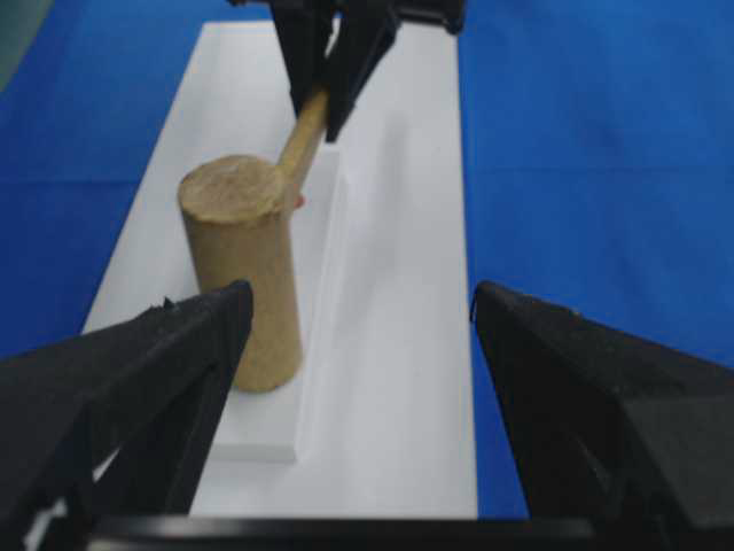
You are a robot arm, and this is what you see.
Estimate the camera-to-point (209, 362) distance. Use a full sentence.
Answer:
Measured from the camera, point (209, 362) is 5.5 inches away.
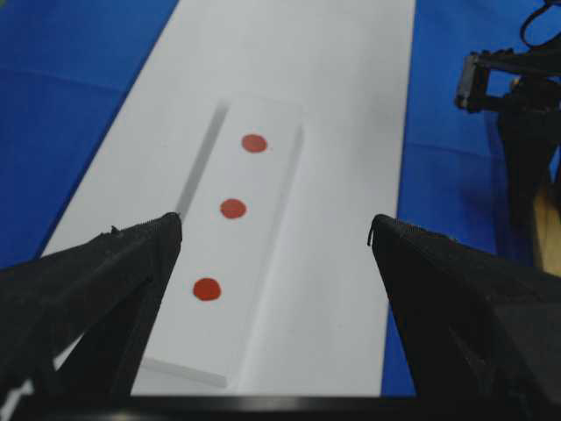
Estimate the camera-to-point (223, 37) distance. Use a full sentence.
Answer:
Measured from the camera, point (223, 37) is 19.8 inches away.
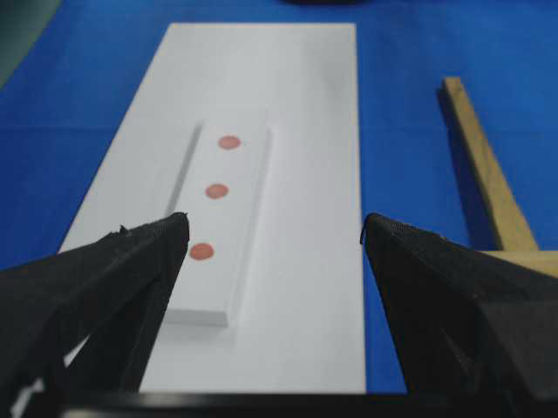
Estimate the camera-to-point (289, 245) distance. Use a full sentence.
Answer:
Measured from the camera, point (289, 245) is 16.0 inches away.
